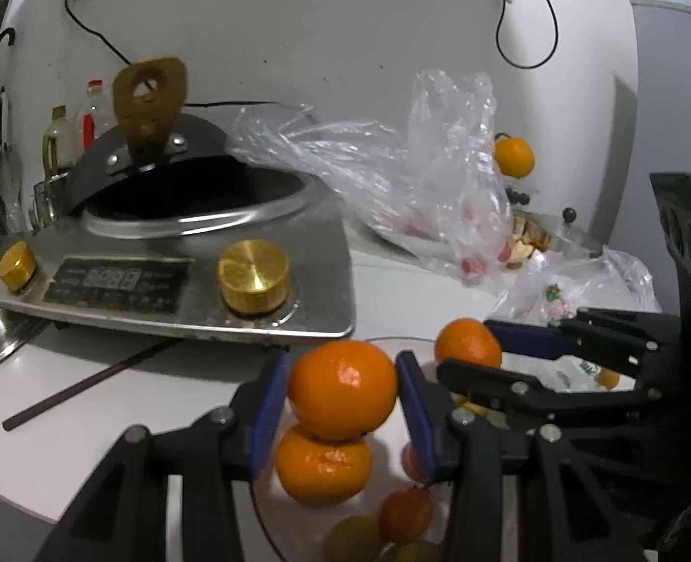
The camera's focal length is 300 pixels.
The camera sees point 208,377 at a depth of 19.2 cm.
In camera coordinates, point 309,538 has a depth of 9.4 cm.
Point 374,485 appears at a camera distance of 13.3 cm.
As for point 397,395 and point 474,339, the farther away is point 474,339.
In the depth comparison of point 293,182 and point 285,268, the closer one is point 285,268.
